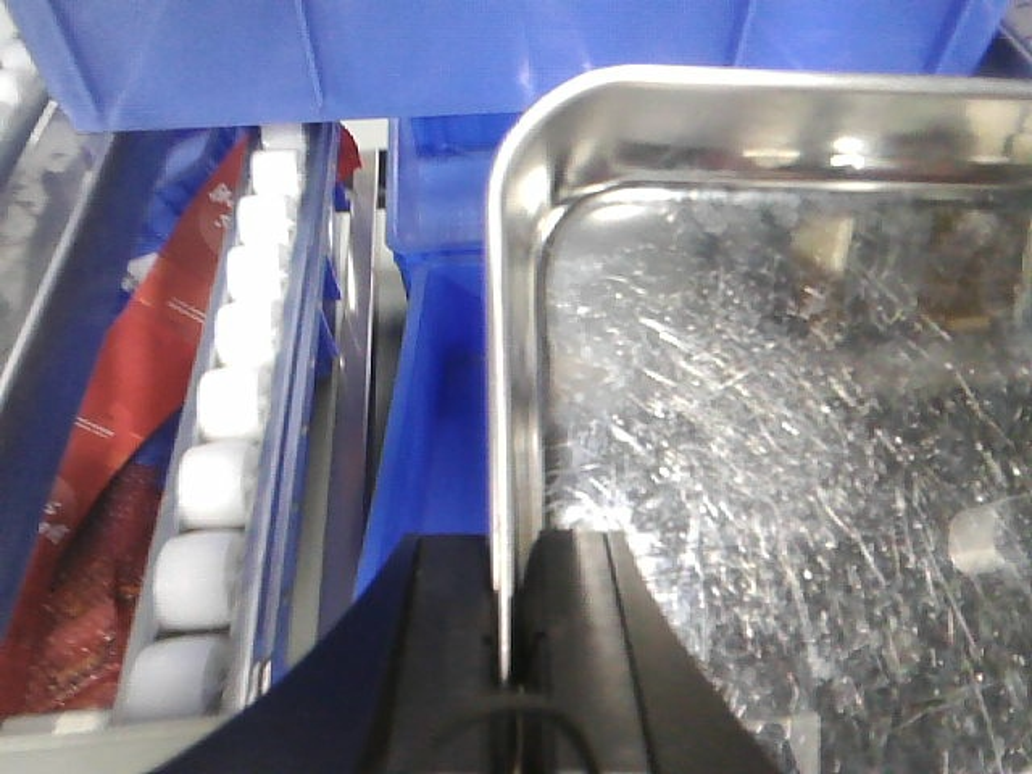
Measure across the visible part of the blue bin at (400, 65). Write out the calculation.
Real size: about 42.4 cm
Opposite edges: (39, 65), (974, 65)
Size in pixels = 974 - 39 = 935 px
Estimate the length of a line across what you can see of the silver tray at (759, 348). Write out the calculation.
Real size: about 14.7 cm
Opposite edges: (759, 71), (759, 732)
Size in pixels = 732 - 71 = 661 px
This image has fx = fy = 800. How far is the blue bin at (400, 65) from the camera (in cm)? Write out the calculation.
Distance from the camera = focal length * real size / size in pixels = 800 * 42.4 / 935 = 36.3 cm
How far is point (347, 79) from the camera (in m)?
0.37
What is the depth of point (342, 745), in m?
0.07
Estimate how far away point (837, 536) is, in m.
0.18
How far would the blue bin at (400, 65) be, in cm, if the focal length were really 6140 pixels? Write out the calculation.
Distance from the camera = focal length * real size / size in pixels = 6140 * 42.4 / 935 = 278.4 cm
